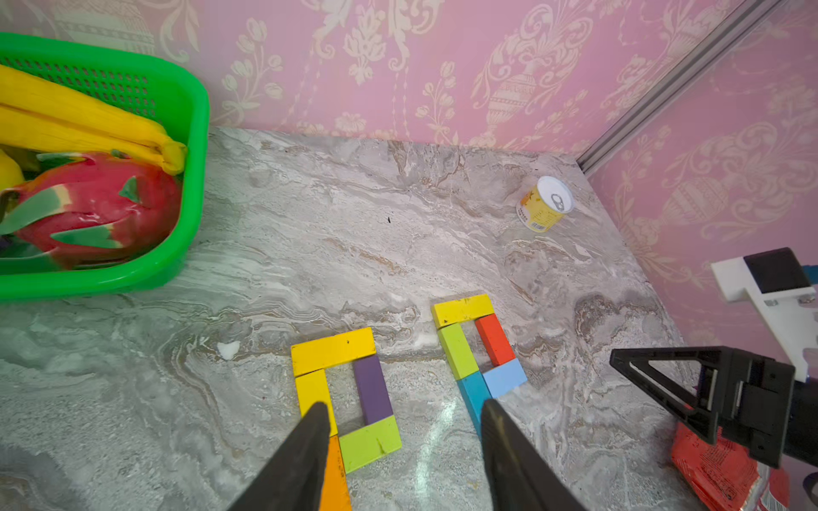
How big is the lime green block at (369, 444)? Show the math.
Real size ≈ 5.9 cm
Opposite edges: (342, 456), (398, 432)
Size in the image = sqrt((398 - 342)^2 + (456 - 432)^2) = 61 px
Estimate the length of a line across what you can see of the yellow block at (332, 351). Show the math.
Real size ≈ 8.9 cm
Opposite edges: (292, 361), (374, 341)
Size in the image = sqrt((374 - 292)^2 + (361 - 341)^2) = 84 px
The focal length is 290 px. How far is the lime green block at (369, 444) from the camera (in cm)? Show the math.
Depth = focal length * real size / size in the image = 290 * 5.9 / 61 = 28.0 cm
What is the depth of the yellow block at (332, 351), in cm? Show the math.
Depth = focal length * real size / size in the image = 290 * 8.9 / 84 = 30.7 cm
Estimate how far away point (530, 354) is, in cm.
41.0
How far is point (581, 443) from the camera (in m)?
0.37
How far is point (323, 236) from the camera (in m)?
0.40
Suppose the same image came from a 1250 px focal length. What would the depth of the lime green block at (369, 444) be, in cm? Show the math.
Depth = focal length * real size / size in the image = 1250 * 5.9 / 61 = 120.9 cm
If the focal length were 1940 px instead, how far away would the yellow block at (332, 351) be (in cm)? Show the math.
Depth = focal length * real size / size in the image = 1940 * 8.9 / 84 = 205.5 cm
